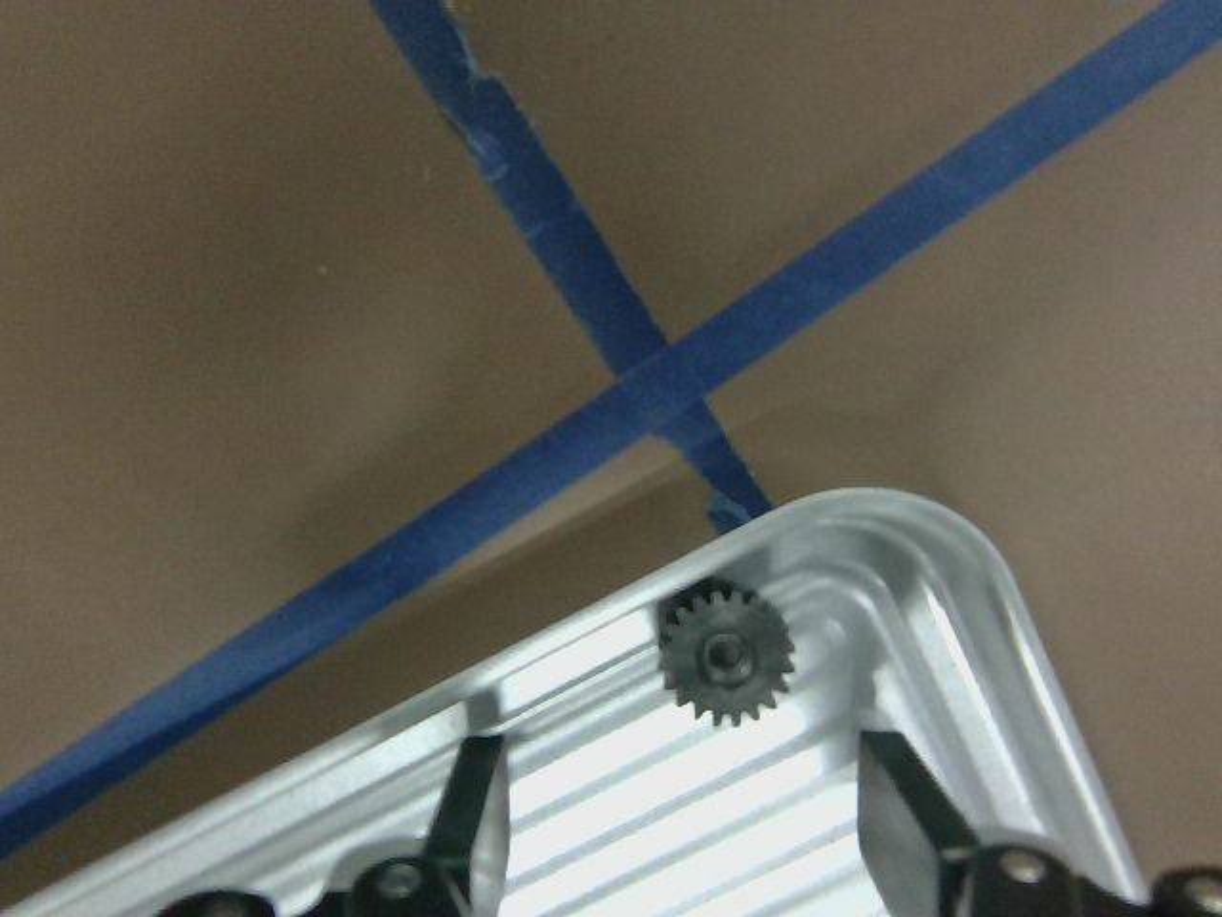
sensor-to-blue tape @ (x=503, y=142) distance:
0.132 m.
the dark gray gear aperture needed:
0.020 m.
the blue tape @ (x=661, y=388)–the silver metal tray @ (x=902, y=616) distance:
0.057 m.
